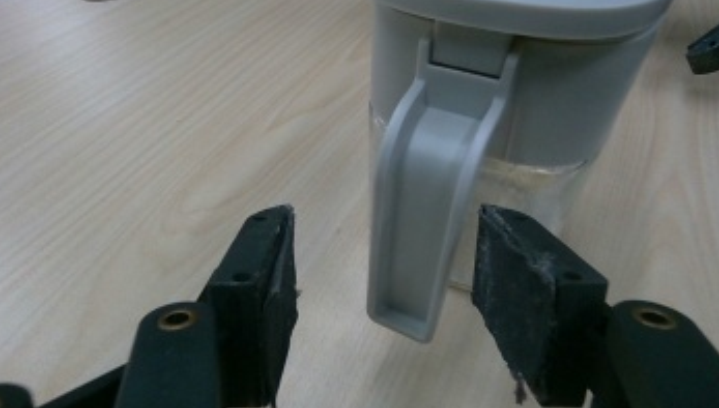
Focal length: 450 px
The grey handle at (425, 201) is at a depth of 116 millimeters.
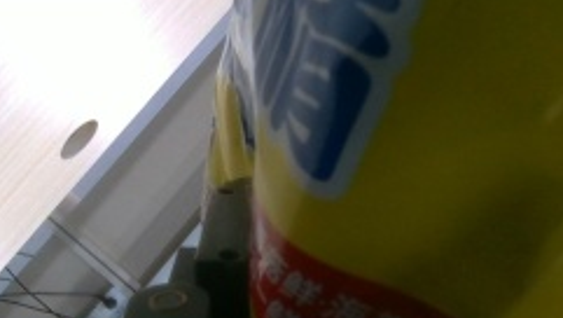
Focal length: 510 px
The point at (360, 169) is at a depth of 57 millimeters.
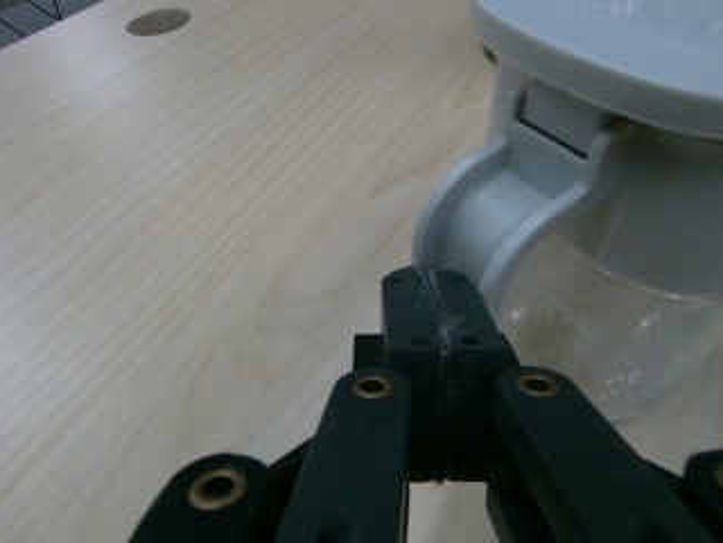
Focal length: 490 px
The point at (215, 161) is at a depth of 256 millimeters.
